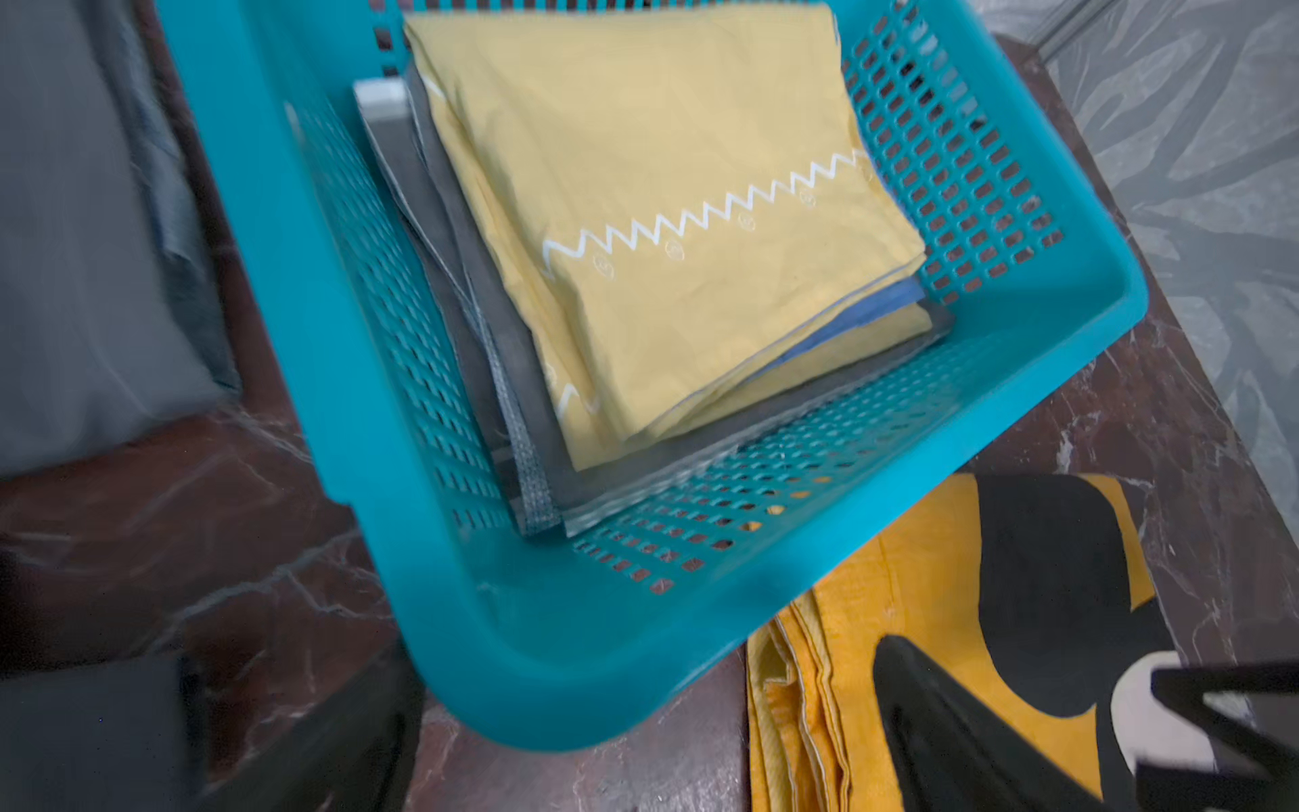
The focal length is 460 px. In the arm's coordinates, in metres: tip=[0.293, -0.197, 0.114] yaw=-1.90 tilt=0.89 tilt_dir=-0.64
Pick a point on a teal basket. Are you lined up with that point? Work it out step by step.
Teal basket: pixel (714, 562)
Where the gripper would land if lowered vertically: (647, 660)
Gap right in the picture ≈ 0.021 m
Gap up in the picture ≈ 0.019 m
Picture right, in the arm's axes = (cos(yaw), sin(yaw)) = (cos(-1.90), sin(-1.90)) = (-0.323, -0.946)
Picture up, in the arm's axes = (-sin(yaw), cos(yaw)) = (0.946, -0.323)
Move = gap right × picture right + gap up × picture up = 0.021 × (-0.323, -0.946) + 0.019 × (0.946, -0.323) = (0.011, -0.026) m
Goal = tip + move = (0.293, -0.197) + (0.011, -0.026) = (0.304, -0.223) m
Length of the move = √(0.011² + (-0.026)²) = 0.028 m
Lined up (within 0.02 m)? 0.028 ≥ 0.02, so no
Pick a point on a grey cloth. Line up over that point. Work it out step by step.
Grey cloth: pixel (593, 492)
Where the gripper would land if lowered vertically: (647, 660)
Gap right in the picture ≈ 0.006 m (measured parallel to the ground, though from here the point appears left of the landing spot)
Gap up in the picture ≈ 0.047 m
Picture right, in the arm's axes = (cos(yaw), sin(yaw)) = (cos(-1.90), sin(-1.90)) = (-0.323, -0.946)
Picture up, in the arm's axes = (-sin(yaw), cos(yaw)) = (0.946, -0.323)
Move = gap right × picture right + gap up × picture up = 0.006 × (-0.323, -0.946) + 0.047 × (0.946, -0.323) = (0.043, -0.021) m
Goal = tip + move = (0.293, -0.197) + (0.043, -0.021) = (0.336, -0.218) m
Length of the move = √(0.043² + (-0.021)²) = 0.048 m
Already lined up (within 0.02 m)? 0.048 ≥ 0.02, so no
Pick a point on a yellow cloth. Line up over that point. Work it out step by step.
Yellow cloth: pixel (687, 215)
Where the gripper would land if lowered vertically: (647, 660)
Gap right in the picture ≈ 0.041 m
Gap up in the picture ≈ 0.167 m
Picture right, in the arm's axes = (cos(yaw), sin(yaw)) = (cos(-1.90), sin(-1.90)) = (-0.323, -0.946)
Picture up, in the arm's axes = (-sin(yaw), cos(yaw)) = (0.946, -0.323)
Move = gap right × picture right + gap up × picture up = 0.041 × (-0.323, -0.946) + 0.167 × (0.946, -0.323) = (0.145, -0.093) m
Goal = tip + move = (0.293, -0.197) + (0.145, -0.093) = (0.438, -0.290) m
Length of the move = √(0.145² + (-0.093)²) = 0.172 m
Already lined up (within 0.02 m)? 0.172 ≥ 0.02, so no
